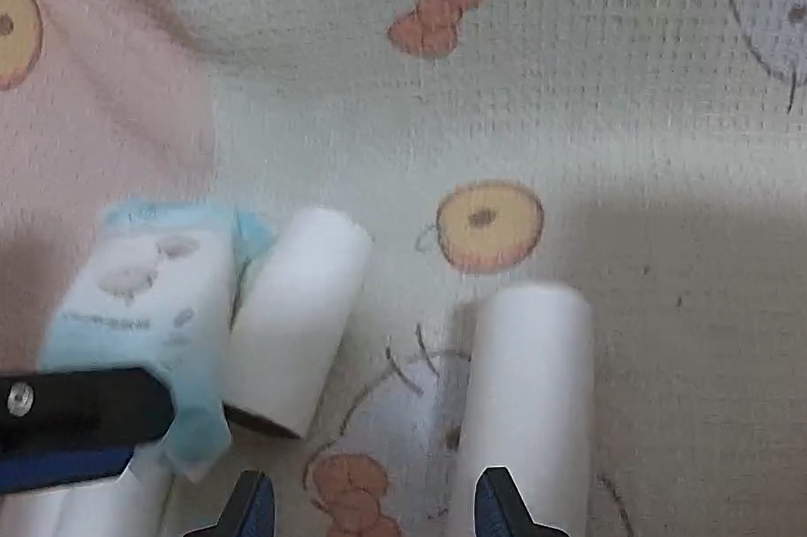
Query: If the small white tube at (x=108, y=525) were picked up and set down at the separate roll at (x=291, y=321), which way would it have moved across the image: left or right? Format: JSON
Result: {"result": "right"}
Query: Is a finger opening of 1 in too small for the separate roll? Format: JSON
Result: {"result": true}
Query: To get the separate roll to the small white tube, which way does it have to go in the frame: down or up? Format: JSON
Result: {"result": "down"}
